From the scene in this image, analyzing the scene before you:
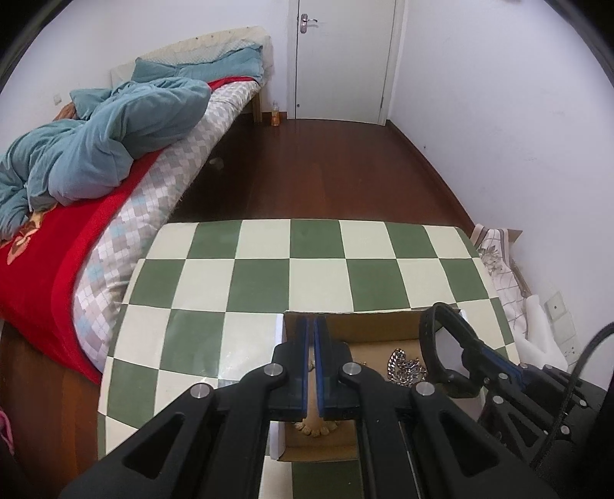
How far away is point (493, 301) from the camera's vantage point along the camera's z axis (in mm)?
284

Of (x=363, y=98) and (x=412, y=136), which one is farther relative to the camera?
(x=363, y=98)

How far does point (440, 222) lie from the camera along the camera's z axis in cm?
110.9

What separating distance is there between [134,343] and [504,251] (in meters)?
0.985

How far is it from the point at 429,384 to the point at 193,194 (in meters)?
1.333

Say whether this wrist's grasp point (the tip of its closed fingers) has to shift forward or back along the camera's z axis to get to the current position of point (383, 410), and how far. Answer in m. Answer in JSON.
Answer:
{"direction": "back", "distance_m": 0.074}

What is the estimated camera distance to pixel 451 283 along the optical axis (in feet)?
0.996

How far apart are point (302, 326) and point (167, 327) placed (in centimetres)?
22.0

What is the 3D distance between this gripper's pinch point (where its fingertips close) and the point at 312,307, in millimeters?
145

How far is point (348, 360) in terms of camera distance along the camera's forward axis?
0.283ft

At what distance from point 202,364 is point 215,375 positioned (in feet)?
0.066

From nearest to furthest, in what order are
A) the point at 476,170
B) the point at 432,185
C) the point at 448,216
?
the point at 476,170, the point at 448,216, the point at 432,185

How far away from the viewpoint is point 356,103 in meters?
1.791

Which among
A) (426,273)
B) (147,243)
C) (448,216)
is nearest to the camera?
(426,273)

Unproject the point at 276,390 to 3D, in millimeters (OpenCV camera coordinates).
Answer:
(-11, 44, 71)

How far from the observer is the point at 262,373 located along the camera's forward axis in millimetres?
74

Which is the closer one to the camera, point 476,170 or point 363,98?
point 476,170

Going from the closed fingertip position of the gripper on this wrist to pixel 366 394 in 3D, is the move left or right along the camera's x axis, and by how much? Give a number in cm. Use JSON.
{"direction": "right", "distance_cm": 1.8}

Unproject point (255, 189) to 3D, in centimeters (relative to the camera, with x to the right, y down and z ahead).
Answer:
(-28.6, -37.9, 118.2)

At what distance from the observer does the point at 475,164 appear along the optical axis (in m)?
0.904

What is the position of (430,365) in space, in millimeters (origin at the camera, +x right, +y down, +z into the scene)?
(81, 70, 132)

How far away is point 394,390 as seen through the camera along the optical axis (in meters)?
0.069

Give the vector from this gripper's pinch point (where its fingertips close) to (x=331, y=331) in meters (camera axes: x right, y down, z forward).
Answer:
(0.021, 0.033, 0.087)

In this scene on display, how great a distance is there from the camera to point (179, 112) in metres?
0.390

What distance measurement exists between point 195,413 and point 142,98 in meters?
0.508

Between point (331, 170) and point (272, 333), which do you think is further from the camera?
point (331, 170)

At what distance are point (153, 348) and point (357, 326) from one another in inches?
9.30
